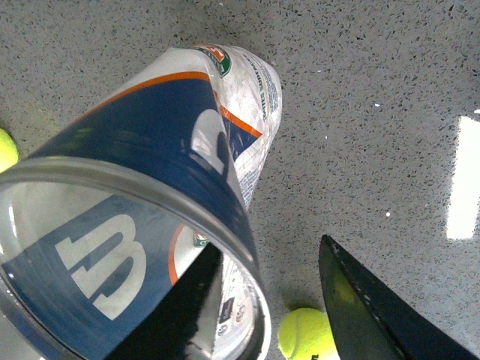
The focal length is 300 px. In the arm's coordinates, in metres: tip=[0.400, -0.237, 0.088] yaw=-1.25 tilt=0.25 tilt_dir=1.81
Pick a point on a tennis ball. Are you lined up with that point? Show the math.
Tennis ball: at (305, 337)
Spot straight below the gripper: (300, 114)
Error right in the image ≈ 0.037 m
Error up in the image ≈ -0.236 m
Image right, in the arm's axes = (cos(yaw), sin(yaw)) = (cos(-1.25), sin(-1.25)) = (0.315, -0.949)
Image up, in the arm's axes = (-sin(yaw), cos(yaw)) = (0.949, 0.315)
Move = error right × image right + error up × image up = 0.037 × (0.315, -0.949) + (-0.236) × (0.949, 0.315) = (-0.212, -0.109) m
New position = tip + move = (0.400, -0.237) + (-0.212, -0.109) = (0.188, -0.346) m
Distance to move = √((-0.212)² + (-0.109)²) = 0.238 m
Lined up (within 0.02 m)? 0.238 ≥ 0.02, so no
